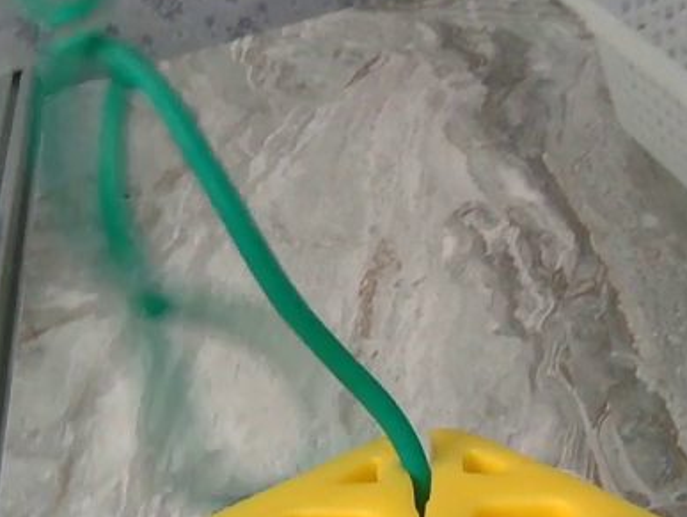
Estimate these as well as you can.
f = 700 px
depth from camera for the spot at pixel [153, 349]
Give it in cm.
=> 39.4cm
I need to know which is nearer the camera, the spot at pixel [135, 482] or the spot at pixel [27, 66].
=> the spot at pixel [135, 482]
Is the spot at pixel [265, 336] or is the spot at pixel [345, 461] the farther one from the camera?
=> the spot at pixel [265, 336]
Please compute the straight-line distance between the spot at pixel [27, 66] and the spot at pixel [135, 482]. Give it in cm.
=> 47.6cm
